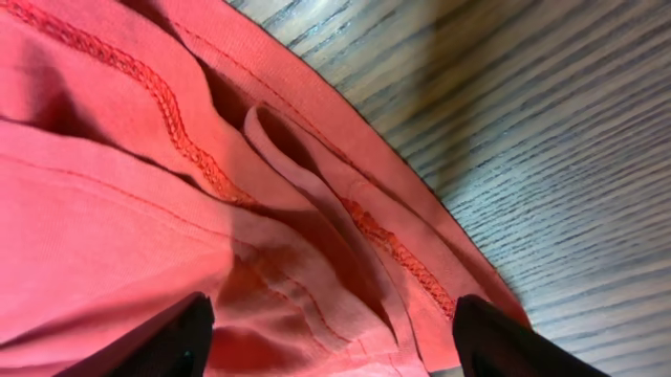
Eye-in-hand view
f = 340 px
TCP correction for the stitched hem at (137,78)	6cm left, 6cm up.
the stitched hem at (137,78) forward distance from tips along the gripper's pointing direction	3cm.
